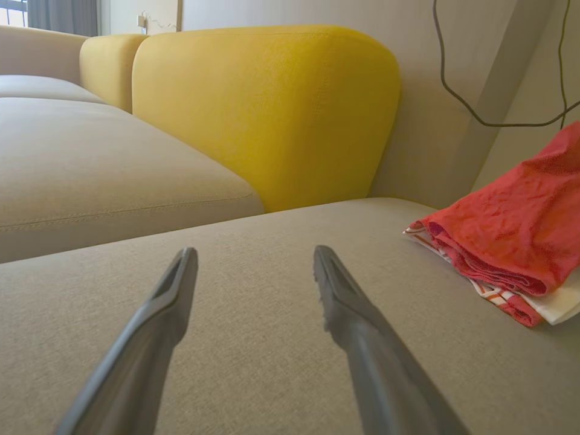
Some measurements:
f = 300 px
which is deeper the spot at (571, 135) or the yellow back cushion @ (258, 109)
yellow back cushion @ (258, 109)
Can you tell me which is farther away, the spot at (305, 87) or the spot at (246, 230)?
spot at (305, 87)
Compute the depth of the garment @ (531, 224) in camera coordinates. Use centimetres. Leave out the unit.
34.5
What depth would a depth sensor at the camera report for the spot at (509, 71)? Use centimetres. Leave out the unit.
68.4
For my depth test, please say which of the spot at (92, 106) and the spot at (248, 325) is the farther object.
spot at (92, 106)
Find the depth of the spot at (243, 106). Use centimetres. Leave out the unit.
71.8
